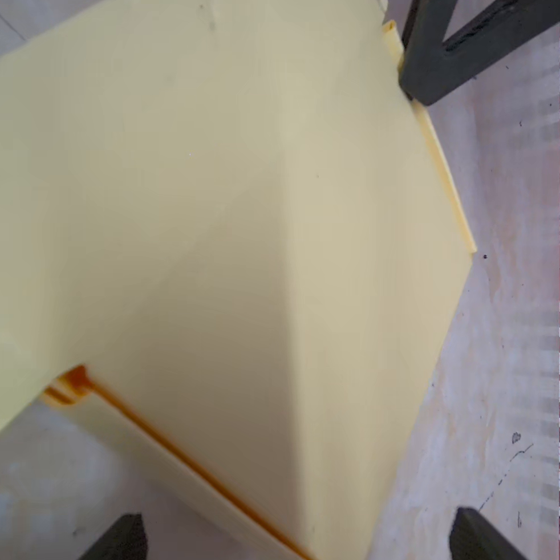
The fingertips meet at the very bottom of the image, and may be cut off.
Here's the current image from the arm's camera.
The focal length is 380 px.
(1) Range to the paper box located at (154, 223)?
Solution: 78 mm
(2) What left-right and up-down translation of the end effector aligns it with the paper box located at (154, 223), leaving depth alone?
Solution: left by 29 mm, up by 70 mm
